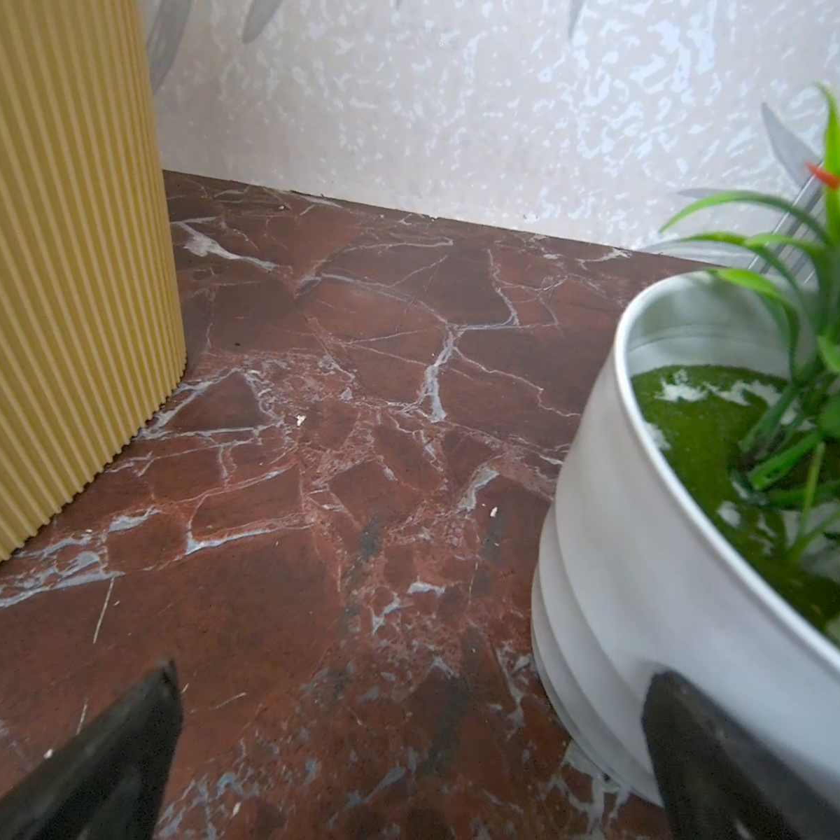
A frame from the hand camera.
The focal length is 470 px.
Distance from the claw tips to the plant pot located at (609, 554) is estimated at 0.05 meters.
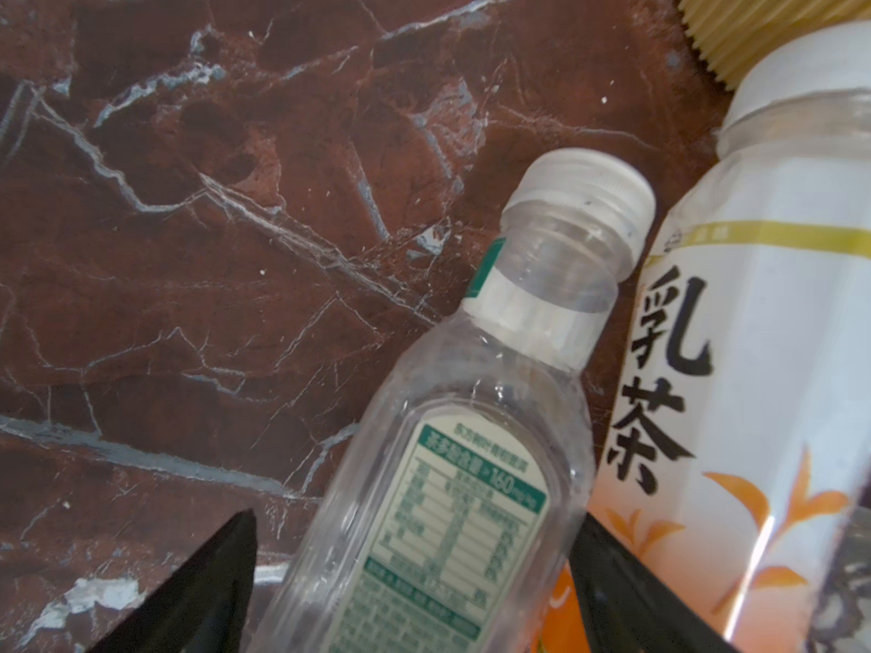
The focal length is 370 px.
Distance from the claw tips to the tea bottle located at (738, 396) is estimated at 0.08 meters.
